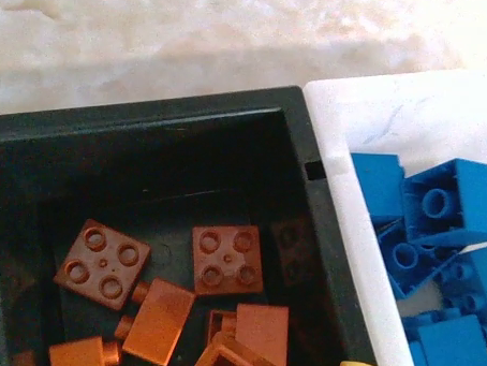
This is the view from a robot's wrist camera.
Q1. Imagine showing someone this image flipped left-to-right; which object would they see farther right, the blue brick at (x=380, y=173) or the blue lego at (x=458, y=203)?
A1. the blue brick

Q2. Is less or more of the black container at (x=158, y=169) found on the photo's left half than on its right half?
A2. more

Q3. Would the blue lego at (x=458, y=203) have to move rightward in the image to sit directly above or below the blue brick at (x=380, y=173)?
A3. no

Q4. With pixel columns counted from the left edge, is the orange lego at (x=103, y=264)'s column minus the centre column negative or positive?
A4. negative

